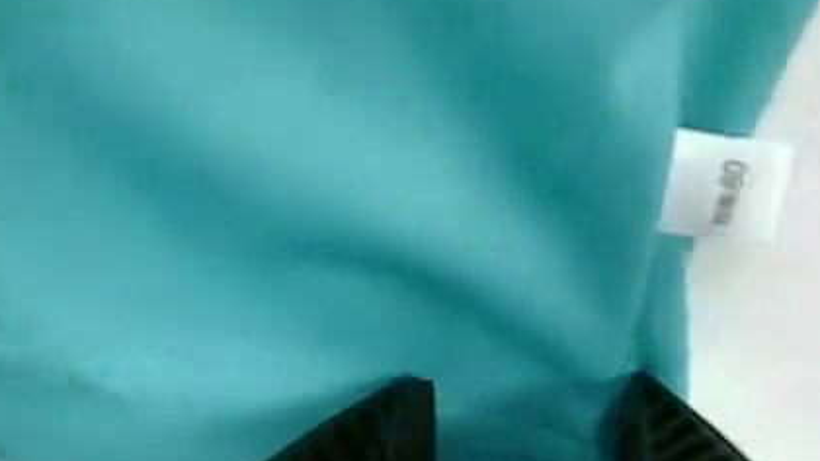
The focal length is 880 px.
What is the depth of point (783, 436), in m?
0.144
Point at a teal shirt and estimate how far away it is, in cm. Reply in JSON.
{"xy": [254, 116], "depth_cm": 11.3}
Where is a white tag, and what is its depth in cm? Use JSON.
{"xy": [729, 180], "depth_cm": 12.4}
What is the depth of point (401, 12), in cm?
11.1
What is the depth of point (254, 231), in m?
0.121
